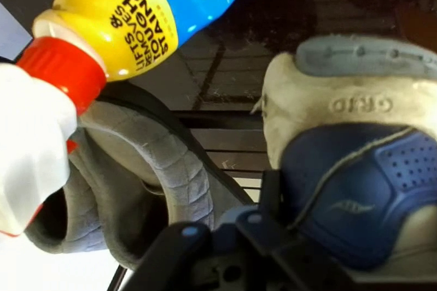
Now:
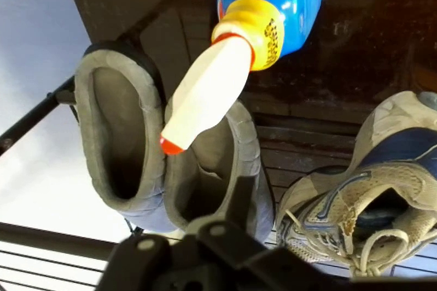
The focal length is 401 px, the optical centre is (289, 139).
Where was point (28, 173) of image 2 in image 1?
hidden
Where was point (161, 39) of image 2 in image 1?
hidden
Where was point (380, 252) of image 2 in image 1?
out of view
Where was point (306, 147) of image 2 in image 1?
hidden
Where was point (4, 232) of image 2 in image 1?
out of view
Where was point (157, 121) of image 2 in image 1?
hidden
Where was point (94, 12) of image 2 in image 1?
out of view
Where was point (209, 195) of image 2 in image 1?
[164, 215]
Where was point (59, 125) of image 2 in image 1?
hidden
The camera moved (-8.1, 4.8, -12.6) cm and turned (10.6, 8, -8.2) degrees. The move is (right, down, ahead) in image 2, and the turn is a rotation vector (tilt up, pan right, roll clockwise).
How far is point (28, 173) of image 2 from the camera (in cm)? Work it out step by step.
Match in image 1: hidden, so can't triangulate
Depth ≈ 82.6 cm
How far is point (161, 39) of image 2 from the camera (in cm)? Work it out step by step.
Match in image 1: hidden, so can't triangulate
Depth ≈ 55.7 cm
